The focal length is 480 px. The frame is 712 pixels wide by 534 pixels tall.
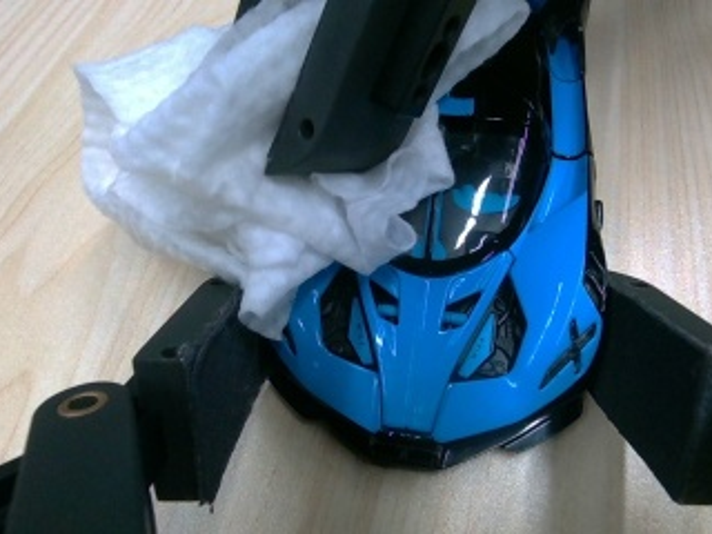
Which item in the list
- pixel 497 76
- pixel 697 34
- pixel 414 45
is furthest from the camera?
pixel 697 34

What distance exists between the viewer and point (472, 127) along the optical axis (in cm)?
9.1

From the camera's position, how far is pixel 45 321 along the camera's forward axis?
0.407 feet

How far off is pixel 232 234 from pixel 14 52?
16.1 cm

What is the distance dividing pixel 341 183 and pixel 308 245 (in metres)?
0.011

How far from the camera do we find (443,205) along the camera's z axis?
0.288 ft

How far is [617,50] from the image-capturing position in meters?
0.145

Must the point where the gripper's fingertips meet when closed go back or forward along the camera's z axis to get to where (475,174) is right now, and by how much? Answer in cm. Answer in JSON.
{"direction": "back", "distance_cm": 2.4}

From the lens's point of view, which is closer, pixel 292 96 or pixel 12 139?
pixel 292 96

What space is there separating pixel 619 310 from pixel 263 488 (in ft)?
0.251

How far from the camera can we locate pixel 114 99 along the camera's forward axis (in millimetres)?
79

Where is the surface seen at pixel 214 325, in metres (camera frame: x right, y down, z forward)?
(-0.020, 0.009, 0.071)

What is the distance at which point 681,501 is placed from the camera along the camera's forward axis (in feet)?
0.211

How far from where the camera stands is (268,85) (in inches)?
2.51

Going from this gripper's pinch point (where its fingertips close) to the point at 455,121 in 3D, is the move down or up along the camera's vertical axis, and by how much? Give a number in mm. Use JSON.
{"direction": "up", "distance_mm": 35}

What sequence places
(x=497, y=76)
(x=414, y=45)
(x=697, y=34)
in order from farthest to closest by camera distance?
(x=697, y=34), (x=497, y=76), (x=414, y=45)

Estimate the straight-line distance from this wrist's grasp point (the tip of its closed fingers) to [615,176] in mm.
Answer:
63

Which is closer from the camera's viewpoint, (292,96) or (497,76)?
(292,96)

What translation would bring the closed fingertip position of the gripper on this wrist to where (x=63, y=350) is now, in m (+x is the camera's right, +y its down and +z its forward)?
(-0.086, 0.013, 0.007)

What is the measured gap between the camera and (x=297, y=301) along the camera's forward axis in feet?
0.280

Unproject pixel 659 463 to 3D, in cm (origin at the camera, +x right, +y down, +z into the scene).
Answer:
(4.4, 2.9, 6.8)

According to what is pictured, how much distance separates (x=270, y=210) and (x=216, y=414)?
0.030 m

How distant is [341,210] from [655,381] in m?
0.053

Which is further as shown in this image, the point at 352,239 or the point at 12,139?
the point at 12,139

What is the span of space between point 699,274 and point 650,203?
0.84 inches

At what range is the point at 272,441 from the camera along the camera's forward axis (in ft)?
0.341

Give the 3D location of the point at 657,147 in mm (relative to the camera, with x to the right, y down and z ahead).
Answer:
(82, -32, 127)
